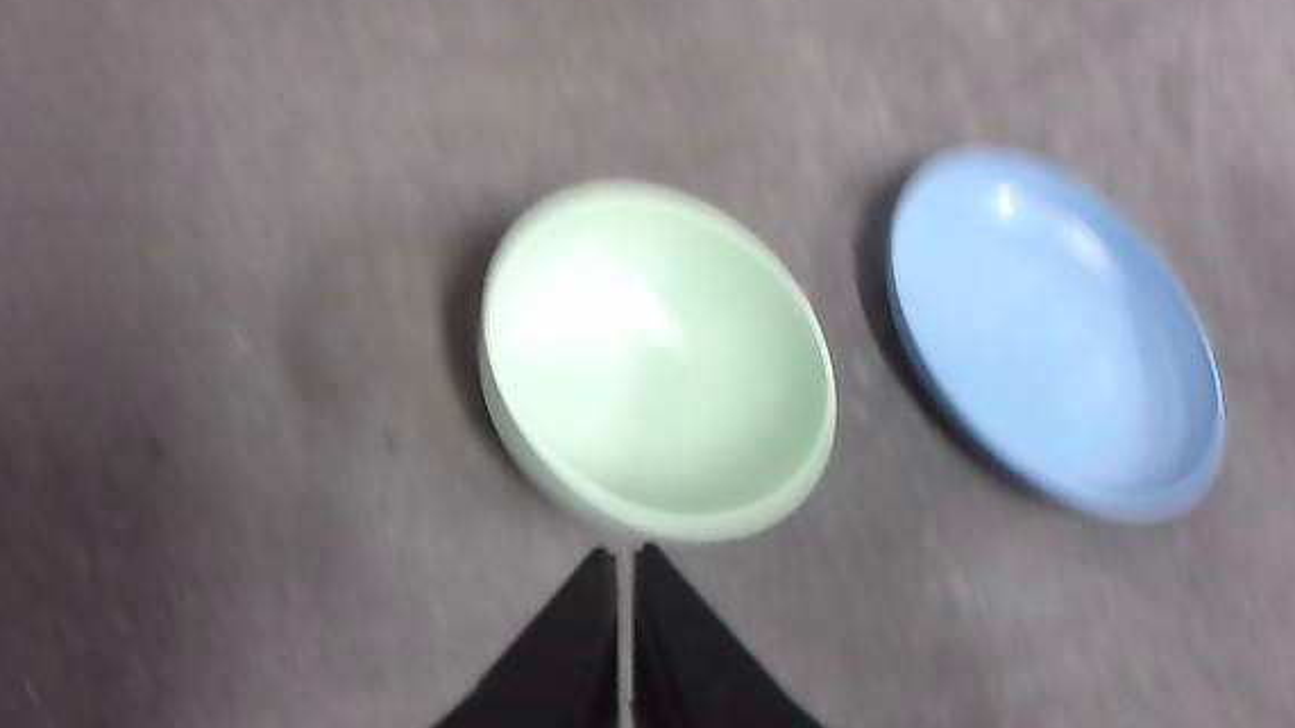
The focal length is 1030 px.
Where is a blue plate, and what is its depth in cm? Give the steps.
Location: (1051, 329)
Edges: (910, 180), (1203, 493)
Span in the image = √((1203 − 910)² + (493 − 180)²) = 429 px
Actual span ≈ 20.3 cm
Depth = focal length × actual span / span in the image = 1030 × 20.3 / 429 = 48.7 cm
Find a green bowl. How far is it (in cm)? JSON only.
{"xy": [658, 364], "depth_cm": 41.6}
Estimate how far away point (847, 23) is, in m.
0.594
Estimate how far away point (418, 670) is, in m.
0.330
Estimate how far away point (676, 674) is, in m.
0.090
